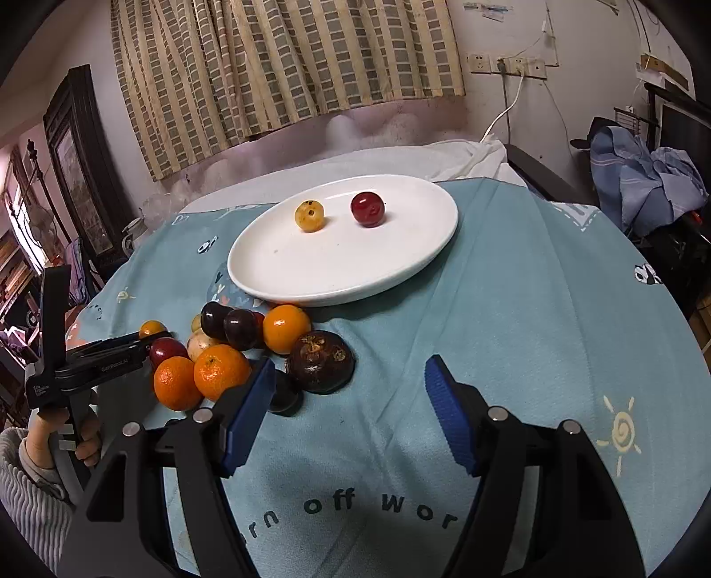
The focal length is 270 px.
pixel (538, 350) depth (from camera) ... 13.8 centimeters
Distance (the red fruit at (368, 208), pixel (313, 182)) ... 27.7 centimeters
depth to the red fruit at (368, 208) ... 29.7 centimeters
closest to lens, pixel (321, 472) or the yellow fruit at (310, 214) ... Pixel (321, 472)
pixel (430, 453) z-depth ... 12.3 centimeters
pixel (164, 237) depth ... 52.8 centimeters
